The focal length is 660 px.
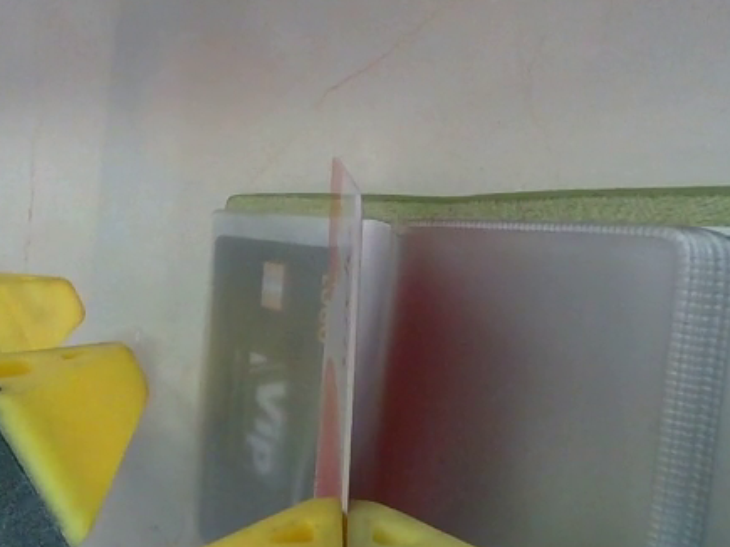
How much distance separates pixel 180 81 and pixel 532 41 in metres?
0.140

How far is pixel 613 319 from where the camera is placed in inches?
4.05

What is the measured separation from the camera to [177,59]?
22.4cm

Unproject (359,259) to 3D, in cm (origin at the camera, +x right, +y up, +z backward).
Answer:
(-0.1, 0.3, -14.1)

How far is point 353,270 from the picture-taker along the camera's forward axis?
142 mm

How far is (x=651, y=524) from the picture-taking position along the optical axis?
3.75 inches

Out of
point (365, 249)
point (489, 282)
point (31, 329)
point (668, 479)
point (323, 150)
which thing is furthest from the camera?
point (31, 329)

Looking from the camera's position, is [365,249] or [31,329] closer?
[365,249]

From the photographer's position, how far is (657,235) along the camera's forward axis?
0.322 feet

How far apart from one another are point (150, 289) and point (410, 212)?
129 mm

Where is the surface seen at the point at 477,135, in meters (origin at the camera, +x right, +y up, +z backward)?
(0.021, 0.026, -0.126)

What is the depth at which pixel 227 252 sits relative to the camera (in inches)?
7.35

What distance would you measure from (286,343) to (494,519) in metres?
0.068

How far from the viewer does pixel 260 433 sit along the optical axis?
0.171 m

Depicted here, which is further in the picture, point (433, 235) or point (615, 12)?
point (433, 235)

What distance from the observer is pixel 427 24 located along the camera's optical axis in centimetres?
13.7
